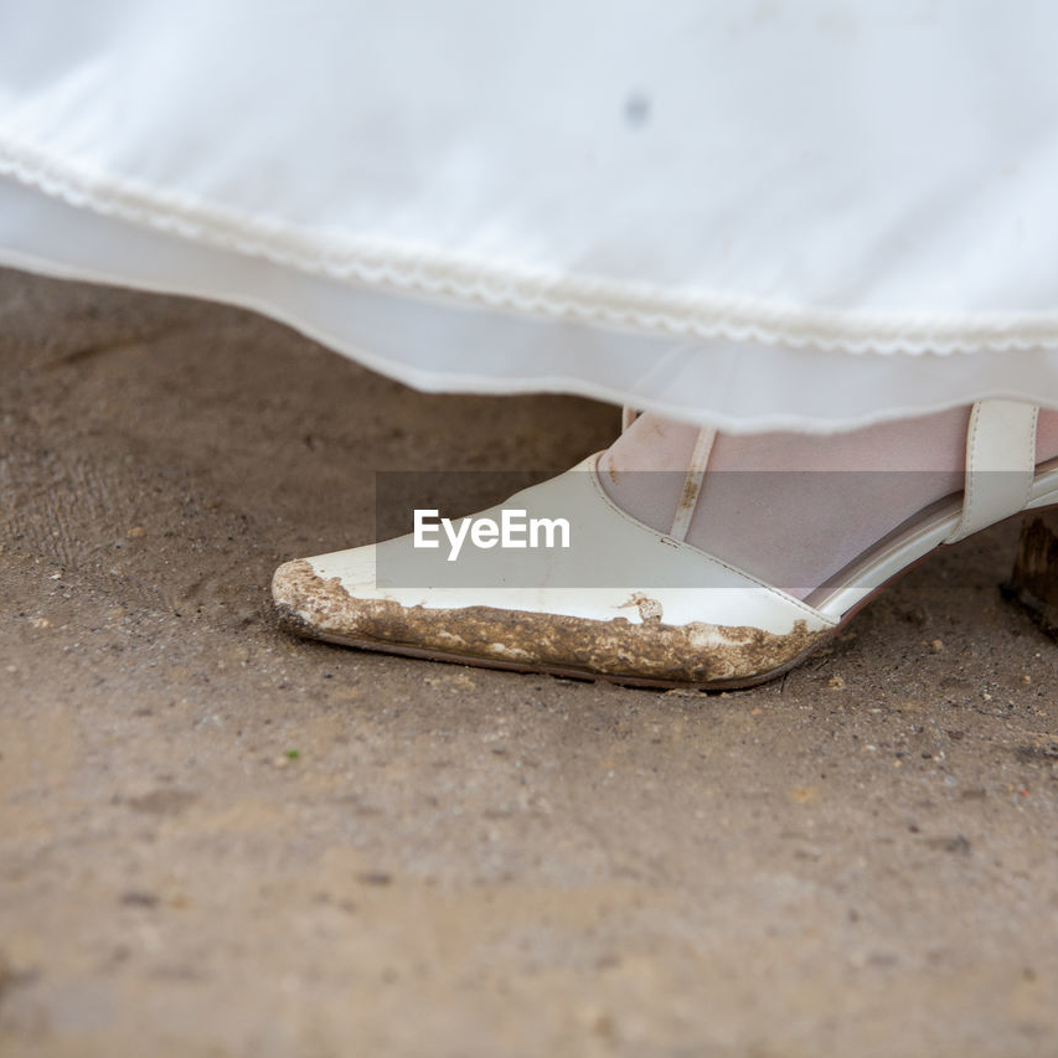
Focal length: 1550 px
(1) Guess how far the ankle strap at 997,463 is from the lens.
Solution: It's roughly 0.430 m from the lens.
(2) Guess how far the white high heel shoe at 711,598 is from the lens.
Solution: It's roughly 0.429 m from the lens.
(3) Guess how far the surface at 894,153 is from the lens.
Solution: It's roughly 0.345 m from the lens.
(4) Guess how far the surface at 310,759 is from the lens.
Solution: It's roughly 0.390 m from the lens.
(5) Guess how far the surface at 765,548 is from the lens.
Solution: It's roughly 0.438 m from the lens.
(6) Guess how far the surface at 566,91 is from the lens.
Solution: It's roughly 0.340 m from the lens.
